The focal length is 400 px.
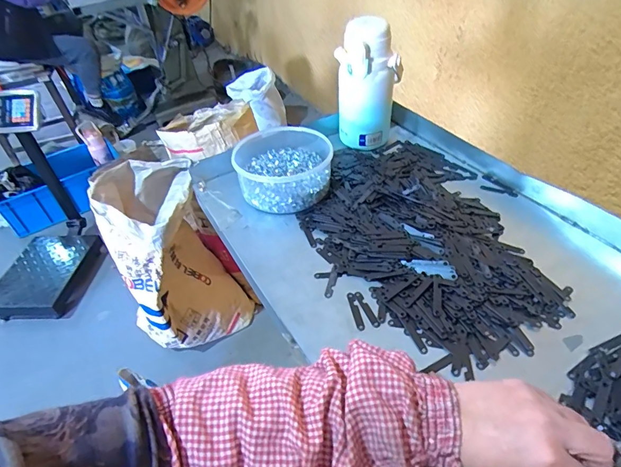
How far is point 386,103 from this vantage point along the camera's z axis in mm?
661

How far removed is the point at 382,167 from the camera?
0.663 meters

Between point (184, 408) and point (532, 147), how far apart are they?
1441mm

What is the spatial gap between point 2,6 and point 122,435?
217.4 cm

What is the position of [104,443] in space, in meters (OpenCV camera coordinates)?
(-0.134, 0.136, 0.258)

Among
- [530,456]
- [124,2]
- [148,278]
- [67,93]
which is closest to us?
[530,456]

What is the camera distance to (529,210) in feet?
1.828

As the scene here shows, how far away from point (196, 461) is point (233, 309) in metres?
1.140

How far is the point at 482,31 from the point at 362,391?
1.445m

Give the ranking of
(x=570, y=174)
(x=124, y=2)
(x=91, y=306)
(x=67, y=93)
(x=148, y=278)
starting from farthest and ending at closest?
1. (x=67, y=93)
2. (x=124, y=2)
3. (x=91, y=306)
4. (x=570, y=174)
5. (x=148, y=278)

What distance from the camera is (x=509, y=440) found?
0.277 metres

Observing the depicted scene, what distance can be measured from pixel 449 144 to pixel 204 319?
3.217 ft

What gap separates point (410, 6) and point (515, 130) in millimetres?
626

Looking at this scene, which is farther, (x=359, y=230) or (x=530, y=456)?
(x=359, y=230)

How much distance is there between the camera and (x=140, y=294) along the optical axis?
1.127 m

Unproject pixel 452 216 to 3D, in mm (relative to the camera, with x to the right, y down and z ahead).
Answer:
(191, -23, 536)

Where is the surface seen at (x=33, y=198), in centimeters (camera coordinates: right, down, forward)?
(-126.8, -15.9, 182.5)

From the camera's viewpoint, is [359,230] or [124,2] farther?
[124,2]

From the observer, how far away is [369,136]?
69.0 centimetres

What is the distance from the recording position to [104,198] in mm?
1162

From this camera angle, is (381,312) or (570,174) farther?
(570,174)

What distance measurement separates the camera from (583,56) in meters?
1.118

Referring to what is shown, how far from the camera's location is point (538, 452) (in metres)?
0.265
